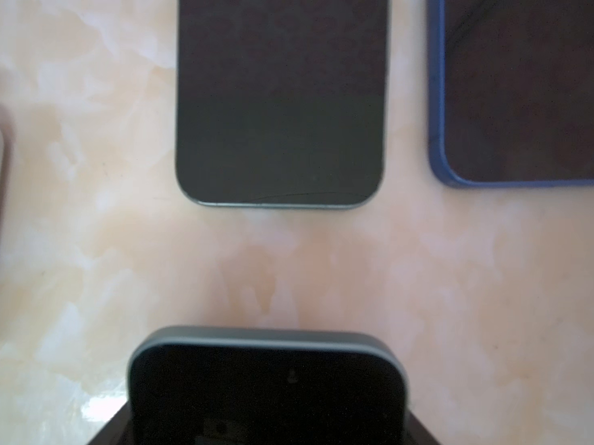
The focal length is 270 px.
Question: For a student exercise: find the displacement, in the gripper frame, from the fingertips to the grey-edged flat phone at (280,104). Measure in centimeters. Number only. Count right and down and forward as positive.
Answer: [0.8, -8.5, 3.8]

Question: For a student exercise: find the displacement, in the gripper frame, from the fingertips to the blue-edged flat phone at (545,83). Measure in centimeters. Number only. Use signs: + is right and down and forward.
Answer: [9.1, -9.1, 3.5]

